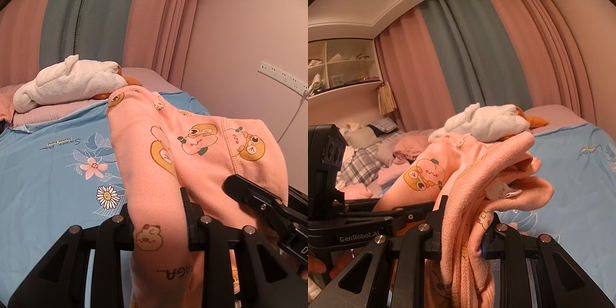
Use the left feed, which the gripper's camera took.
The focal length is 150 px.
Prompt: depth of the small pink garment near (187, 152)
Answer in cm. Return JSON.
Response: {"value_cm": 12.7}

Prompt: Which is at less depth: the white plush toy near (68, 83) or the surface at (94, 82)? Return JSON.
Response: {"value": "white plush toy near (68, 83)"}

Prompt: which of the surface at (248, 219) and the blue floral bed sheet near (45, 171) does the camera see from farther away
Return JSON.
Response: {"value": "blue floral bed sheet near (45, 171)"}

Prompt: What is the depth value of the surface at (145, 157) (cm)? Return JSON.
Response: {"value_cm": 8.7}

